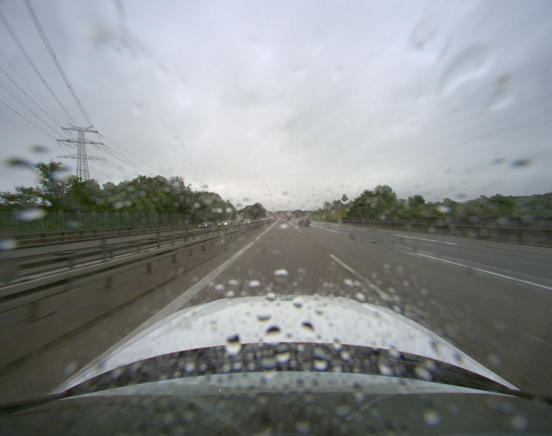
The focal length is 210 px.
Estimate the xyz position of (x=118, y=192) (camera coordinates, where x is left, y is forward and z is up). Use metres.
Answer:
(42.52, 54.46, 6.42)

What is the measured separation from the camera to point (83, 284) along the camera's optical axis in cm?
354

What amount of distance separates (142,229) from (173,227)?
27.7ft

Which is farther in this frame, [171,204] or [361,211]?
[171,204]

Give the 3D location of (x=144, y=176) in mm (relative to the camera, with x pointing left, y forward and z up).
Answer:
(38218, 58092, 11195)

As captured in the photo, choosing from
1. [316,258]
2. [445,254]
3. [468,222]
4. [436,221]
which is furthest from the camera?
[436,221]

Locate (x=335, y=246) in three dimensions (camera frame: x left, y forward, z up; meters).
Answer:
(-2.88, 10.72, -1.54)

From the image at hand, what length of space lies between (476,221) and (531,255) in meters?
10.6

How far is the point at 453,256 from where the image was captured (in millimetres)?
7955

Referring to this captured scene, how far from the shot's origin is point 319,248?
10.1 metres

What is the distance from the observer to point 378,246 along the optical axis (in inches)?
413

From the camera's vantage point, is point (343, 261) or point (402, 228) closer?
point (343, 261)

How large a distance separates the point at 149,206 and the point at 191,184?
602 inches

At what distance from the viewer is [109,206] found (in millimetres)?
41141

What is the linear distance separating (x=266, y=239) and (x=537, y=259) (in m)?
12.5

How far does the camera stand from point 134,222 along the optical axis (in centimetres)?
3556

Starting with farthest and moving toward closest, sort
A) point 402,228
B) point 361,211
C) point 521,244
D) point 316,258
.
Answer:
point 361,211, point 402,228, point 521,244, point 316,258

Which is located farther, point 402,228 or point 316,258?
point 402,228

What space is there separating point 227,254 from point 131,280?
4.27 meters

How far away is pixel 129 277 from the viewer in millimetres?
5196

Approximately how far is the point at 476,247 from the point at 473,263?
14.5 feet

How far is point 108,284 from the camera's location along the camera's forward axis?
4475mm

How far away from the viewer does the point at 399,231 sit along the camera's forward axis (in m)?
21.1
